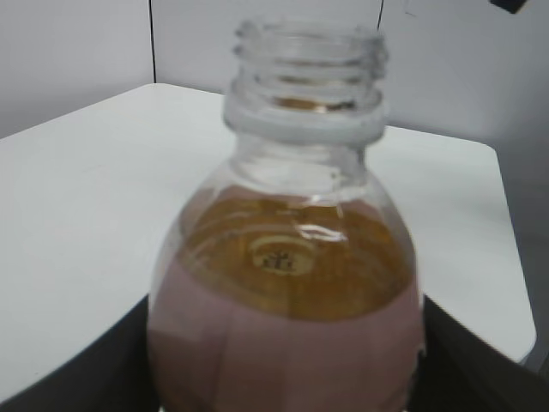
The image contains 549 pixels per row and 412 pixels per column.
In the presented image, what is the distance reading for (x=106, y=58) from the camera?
0.643 metres

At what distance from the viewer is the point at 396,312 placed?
4.43 inches

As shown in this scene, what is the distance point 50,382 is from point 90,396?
0.010 meters

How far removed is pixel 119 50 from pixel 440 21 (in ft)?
1.526

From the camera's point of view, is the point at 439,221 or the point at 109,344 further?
the point at 439,221

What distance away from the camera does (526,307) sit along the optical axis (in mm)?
303

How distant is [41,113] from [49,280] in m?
0.375

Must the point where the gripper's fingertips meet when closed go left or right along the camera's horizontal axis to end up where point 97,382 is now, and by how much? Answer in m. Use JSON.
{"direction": "left", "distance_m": 0.034}

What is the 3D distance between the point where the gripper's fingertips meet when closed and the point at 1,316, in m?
0.223

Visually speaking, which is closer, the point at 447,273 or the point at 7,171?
the point at 447,273

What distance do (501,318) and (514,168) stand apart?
0.364 metres

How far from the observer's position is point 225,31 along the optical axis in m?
0.643

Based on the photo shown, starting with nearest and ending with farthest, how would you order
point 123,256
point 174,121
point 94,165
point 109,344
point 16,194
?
1. point 109,344
2. point 123,256
3. point 16,194
4. point 94,165
5. point 174,121

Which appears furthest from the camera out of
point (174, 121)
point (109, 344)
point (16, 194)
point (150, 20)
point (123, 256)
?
point (150, 20)

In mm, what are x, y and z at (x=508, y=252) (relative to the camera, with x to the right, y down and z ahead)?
(199, 52, 362)

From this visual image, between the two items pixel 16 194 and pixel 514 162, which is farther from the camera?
pixel 514 162

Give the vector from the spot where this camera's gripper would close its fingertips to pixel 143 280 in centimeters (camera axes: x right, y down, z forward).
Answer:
(-9.5, 2.7, 17.9)

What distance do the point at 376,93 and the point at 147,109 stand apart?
330mm

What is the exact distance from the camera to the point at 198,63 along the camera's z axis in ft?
2.244

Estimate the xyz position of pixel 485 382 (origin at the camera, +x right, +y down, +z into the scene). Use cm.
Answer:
(3.7, 3.3, 7.4)

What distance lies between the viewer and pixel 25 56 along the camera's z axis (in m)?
0.543

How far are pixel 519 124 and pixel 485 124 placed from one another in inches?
1.55

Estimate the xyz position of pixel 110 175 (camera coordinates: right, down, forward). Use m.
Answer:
(-0.165, -0.016, 0.426)

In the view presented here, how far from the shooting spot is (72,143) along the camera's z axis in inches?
19.02

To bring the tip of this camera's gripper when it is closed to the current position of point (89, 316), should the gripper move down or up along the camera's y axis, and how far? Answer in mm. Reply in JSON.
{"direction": "down", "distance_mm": 42}

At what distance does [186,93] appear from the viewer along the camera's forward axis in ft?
2.202

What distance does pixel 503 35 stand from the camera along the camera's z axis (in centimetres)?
52.6
